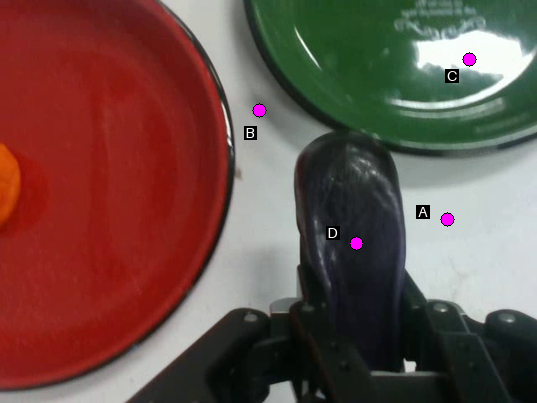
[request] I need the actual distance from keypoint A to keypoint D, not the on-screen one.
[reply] 15.8 centimetres
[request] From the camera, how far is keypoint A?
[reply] 29.7 centimetres
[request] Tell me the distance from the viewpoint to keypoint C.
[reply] 30.2 centimetres
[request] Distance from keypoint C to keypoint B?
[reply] 12.7 centimetres
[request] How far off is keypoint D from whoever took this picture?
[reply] 15.8 centimetres
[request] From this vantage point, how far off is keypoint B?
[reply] 31.2 centimetres
